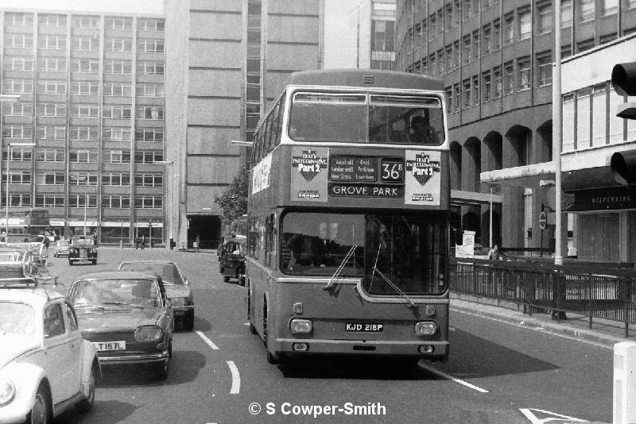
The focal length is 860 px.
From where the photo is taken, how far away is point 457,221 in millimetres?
12758

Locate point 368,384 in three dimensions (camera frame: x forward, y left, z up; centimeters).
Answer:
(1102, -65, -222)

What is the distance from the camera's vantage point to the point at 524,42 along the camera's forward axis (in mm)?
56906

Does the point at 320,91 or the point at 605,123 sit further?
the point at 605,123

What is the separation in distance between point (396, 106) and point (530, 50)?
47.4 metres

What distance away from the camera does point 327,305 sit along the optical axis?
11281mm

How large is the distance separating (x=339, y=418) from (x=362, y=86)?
4.80 m

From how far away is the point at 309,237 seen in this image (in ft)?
37.4

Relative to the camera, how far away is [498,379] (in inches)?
458

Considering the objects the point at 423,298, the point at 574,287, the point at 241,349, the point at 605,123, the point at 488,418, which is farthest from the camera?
the point at 605,123

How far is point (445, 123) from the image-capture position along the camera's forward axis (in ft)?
37.8

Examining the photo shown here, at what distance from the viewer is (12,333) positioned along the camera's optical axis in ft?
25.4

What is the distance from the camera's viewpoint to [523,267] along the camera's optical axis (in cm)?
2203

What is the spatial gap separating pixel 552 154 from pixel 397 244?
149 ft

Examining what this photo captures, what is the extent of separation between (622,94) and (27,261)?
23191mm

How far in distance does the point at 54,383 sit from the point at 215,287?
25118 mm

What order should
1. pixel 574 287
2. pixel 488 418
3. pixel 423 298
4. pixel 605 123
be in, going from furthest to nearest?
1. pixel 605 123
2. pixel 574 287
3. pixel 423 298
4. pixel 488 418

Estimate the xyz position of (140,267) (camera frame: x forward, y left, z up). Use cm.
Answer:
(1858, 385, -120)

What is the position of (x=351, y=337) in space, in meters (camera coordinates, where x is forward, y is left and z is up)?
(11.20, -0.44, -1.65)

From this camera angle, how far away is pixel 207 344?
49.2 ft

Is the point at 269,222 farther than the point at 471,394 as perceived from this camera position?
Yes

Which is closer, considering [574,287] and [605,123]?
[574,287]

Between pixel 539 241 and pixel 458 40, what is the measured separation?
1822 centimetres
